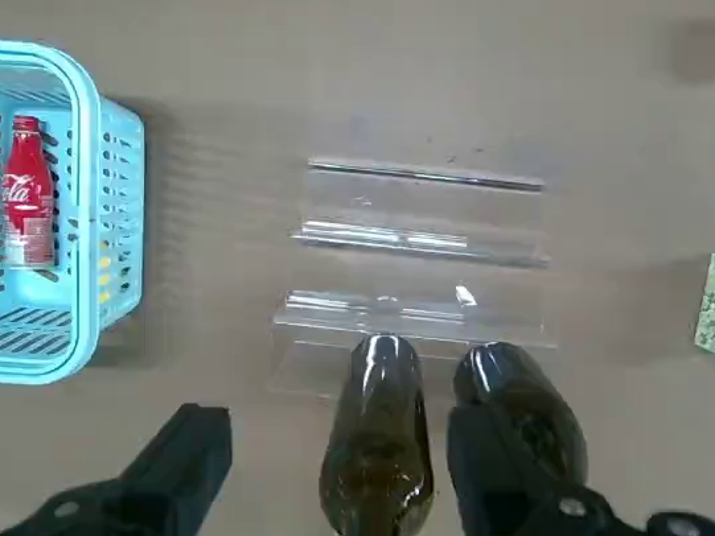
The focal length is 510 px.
point x=86, y=284 depth (from camera) (centimeters) = 49.0
point x=419, y=288 distance from lens (centimeters) = 65.0
distance from camera to point x=350, y=267 (centimeters) = 65.2
distance camera to point x=428, y=416 (centimeters) = 67.7
depth of point x=683, y=236 (centimeters) = 61.9
